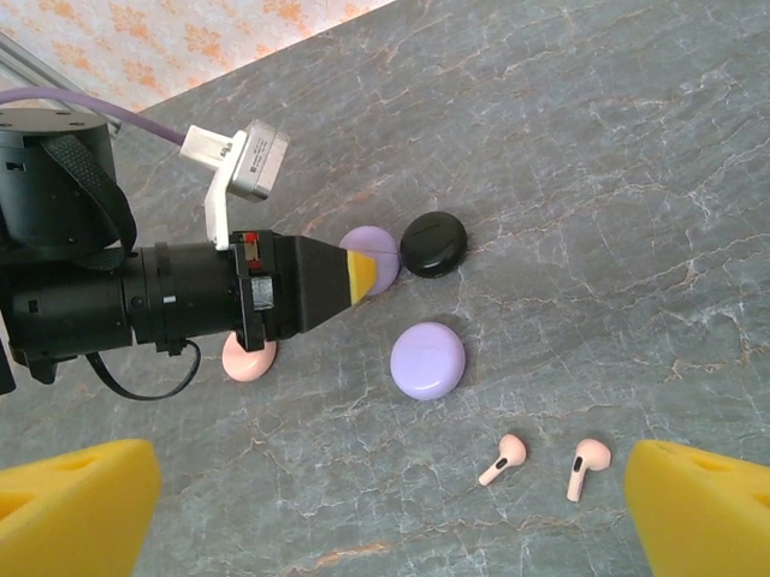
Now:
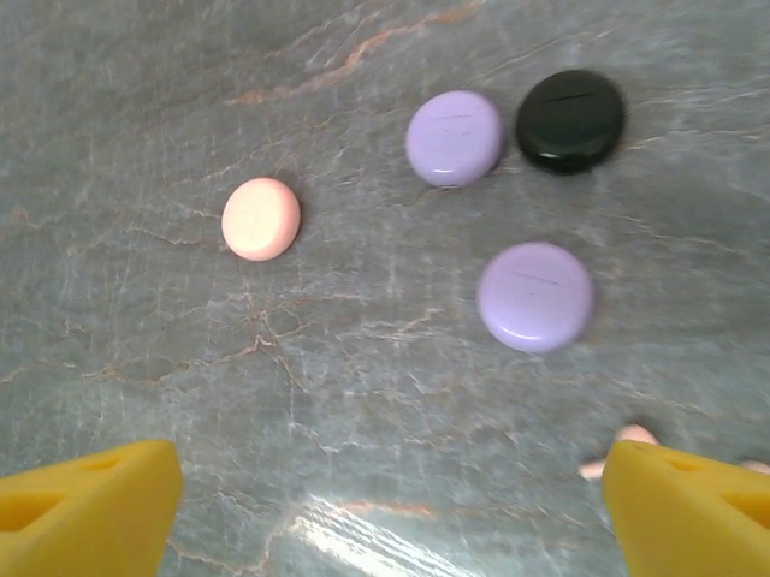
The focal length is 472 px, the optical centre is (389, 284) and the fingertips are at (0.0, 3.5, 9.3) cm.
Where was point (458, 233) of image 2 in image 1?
[380, 331]
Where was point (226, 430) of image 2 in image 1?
[232, 521]
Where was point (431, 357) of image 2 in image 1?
[371, 423]
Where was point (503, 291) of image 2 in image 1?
[403, 360]
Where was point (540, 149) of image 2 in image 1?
[416, 263]
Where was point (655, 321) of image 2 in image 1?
[510, 359]
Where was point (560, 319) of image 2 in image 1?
[441, 370]
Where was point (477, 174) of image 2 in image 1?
[382, 288]
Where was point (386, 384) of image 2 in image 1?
[344, 451]
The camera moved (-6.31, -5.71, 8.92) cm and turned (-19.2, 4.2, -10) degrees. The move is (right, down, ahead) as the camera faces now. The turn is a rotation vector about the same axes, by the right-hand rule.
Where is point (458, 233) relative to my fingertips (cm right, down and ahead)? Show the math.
Same point in image 1: (380, 331)
Lens distortion: small
With the camera's turn undone = (380, 331) rotated by (19.2, -4.2, 10) degrees = (350, 166)
Disparity in x = 350 - 458 = -108 px
Pixels from centre = 350 - 389 = -39 px
Depth = (focal length * move right - pixels from centre * move ahead) / disparity = (472 * (-6.31) - (-39) * 8.92) / (-108) = (-2978.32 - (-347.88)) / (-108) = -2630.44 / (-108) = 24.4 cm
Right of the camera = (x - centre x) * depth / focal length = (458 - 389) * 24.4 / 472 = 3.6 cm
Down from the camera = (y - centre y) * depth / focal length = (233 - 284) * 24.4 / 472 = -2.6 cm
From the fingertips = (right, down, depth) - fingertips = (3.6, -2.6, 24.4) - (0.0, 3.5, 9.3) = (3.6, -6.1, 15.1) cm
Between the fingers? no
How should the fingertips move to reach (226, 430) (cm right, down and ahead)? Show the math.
Same point in image 1: (232, 521)
Lens distortion: small
With the camera's turn undone = (232, 521) rotated by (19.2, -4.2, 10) degrees = (186, 320)
Disparity in y = 320 - 430 = -110 px
Pixels from centre = 320 - 284 = 36 px
Depth = (focal length * move down - pixels from centre * move ahead) / disparity = (472 * (-5.71) - 36 * 8.92) / (-110) = (-2695.12 - 321.12) / (-110) = -3016.24 / (-110) = 27.4 cm
Right of the camera = (x - centre x) * depth / focal length = (226 - 389) * 27.4 / 472 = -9.5 cm
Down from the camera = (y - centre y) * depth / focal length = (430 - 284) * 27.4 / 472 = 8.5 cm
From the fingertips = (right, down, depth) - fingertips = (-9.5, 8.5, 27.4) - (0.0, 3.5, 9.3) = (-9.5, 5.0, 18.1) cm
Between the fingers? no
